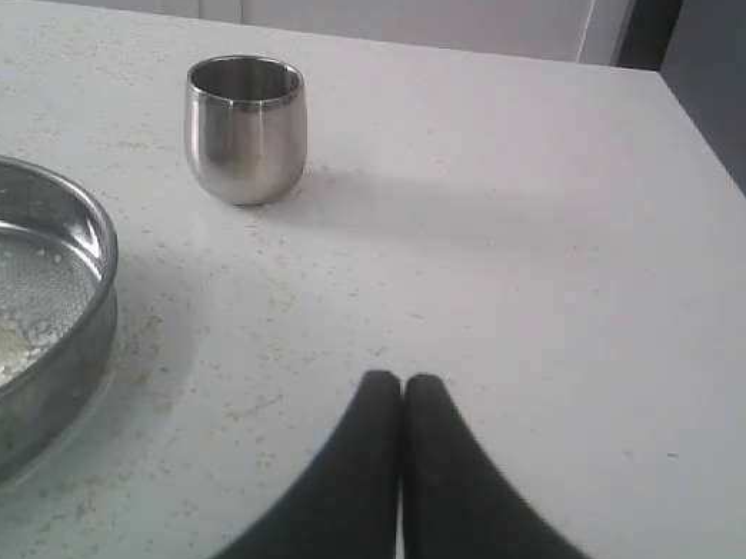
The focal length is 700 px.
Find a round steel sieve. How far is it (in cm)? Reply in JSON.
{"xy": [12, 328], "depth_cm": 34.4}
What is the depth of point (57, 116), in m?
0.530
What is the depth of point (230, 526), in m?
0.275
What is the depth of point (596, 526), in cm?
29.1
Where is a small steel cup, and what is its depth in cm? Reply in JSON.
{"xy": [245, 126], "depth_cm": 41.0}
